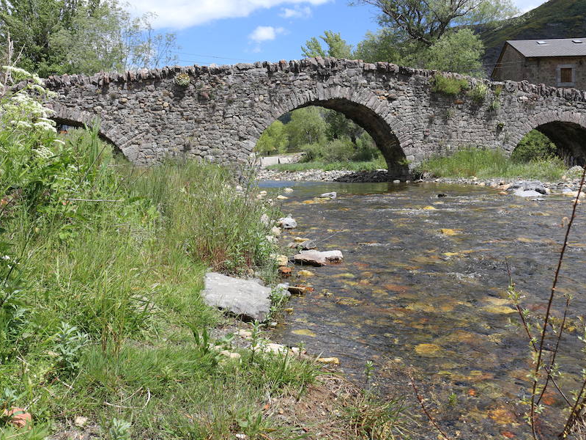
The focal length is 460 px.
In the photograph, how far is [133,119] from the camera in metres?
12.0

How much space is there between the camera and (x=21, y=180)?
2161 mm

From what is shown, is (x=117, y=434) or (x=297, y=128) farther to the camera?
(x=297, y=128)

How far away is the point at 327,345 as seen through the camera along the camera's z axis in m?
2.68

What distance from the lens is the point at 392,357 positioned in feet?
8.33

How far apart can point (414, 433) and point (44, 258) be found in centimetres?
195

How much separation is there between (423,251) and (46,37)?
91.1 feet

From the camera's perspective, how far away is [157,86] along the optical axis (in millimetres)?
12035

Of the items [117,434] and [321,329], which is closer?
[117,434]

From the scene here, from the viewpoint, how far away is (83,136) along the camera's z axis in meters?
3.87

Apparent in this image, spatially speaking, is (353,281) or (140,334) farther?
(353,281)

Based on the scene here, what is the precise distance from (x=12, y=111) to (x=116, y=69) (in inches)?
1010

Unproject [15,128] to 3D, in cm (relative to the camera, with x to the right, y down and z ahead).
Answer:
(-146, -48, 239)

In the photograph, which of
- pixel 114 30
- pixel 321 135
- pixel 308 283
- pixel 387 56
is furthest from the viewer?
pixel 321 135

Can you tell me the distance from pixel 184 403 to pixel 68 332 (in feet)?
1.76

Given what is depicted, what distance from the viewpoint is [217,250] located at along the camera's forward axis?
3.75 metres

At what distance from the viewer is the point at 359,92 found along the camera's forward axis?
1369 cm

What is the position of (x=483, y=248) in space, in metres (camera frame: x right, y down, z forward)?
(2.13, 0.32, 5.14)

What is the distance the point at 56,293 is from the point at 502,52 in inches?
1465

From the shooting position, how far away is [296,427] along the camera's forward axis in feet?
5.78

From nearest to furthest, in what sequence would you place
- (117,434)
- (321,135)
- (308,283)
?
1. (117,434)
2. (308,283)
3. (321,135)

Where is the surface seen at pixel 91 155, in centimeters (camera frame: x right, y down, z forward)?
(-151, -48, 339)

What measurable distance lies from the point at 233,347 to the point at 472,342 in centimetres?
145
